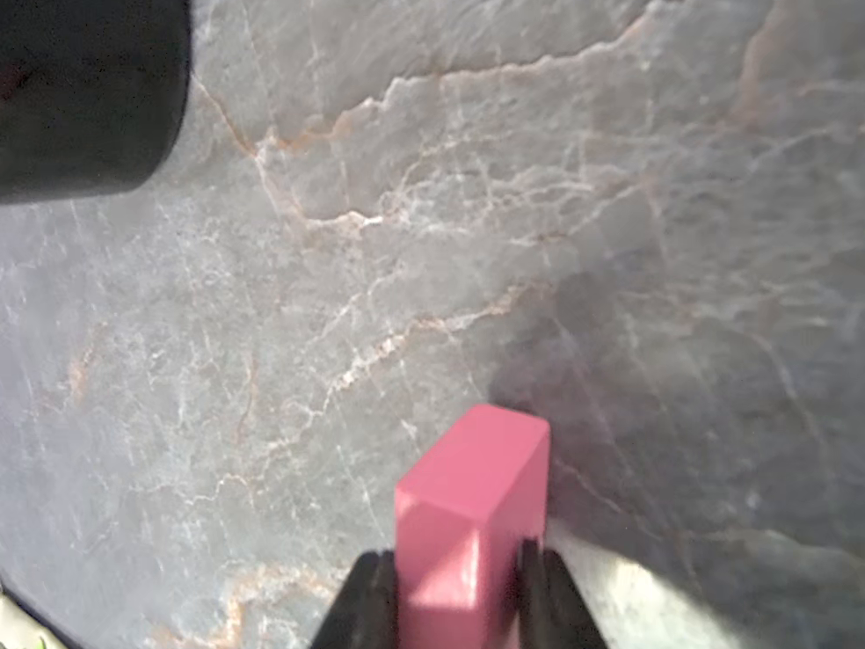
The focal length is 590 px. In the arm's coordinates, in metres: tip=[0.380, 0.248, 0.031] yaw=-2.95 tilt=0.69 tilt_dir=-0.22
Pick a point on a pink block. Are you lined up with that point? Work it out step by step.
Pink block: at (473, 471)
Where the gripper would land if lowered straight down: (453, 594)
Error right in the image ≈ 0.004 m
Error up in the image ≈ 0.023 m
Image right, in the arm's axes = (cos(yaw), sin(yaw)) = (cos(-2.95), sin(-2.95)) = (-0.982, -0.190)
Image up, in the arm's axes = (-sin(yaw), cos(yaw)) = (0.190, -0.982)
Move = error right × image right + error up × image up = 0.004 × (-0.982, -0.190) + 0.023 × (0.190, -0.982) = (0.000, -0.023) m
Target = tip + move = (0.380, 0.248) + (0.000, -0.023) = (0.380, 0.225) m
Distance to move = √(0.000² + (-0.023)²) = 0.023 m
Lined up (within 0.02 m)? 0.023 ≥ 0.02, so no
